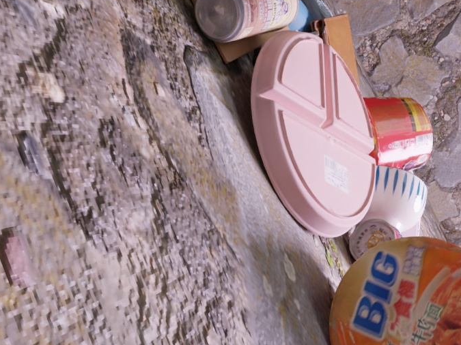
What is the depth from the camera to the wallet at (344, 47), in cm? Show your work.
Opposite edges: (344, 13), (359, 87)
Actual span parallel to the image plane ≈ 12.4 cm
Span in the image = sqrt((359 - 344)^2 + (87 - 13)^2) = 76 px
Focal length ≈ 630 px
Depth = focal length * actual span / span in the image = 630 * 12.4 / 76 = 102.8 cm
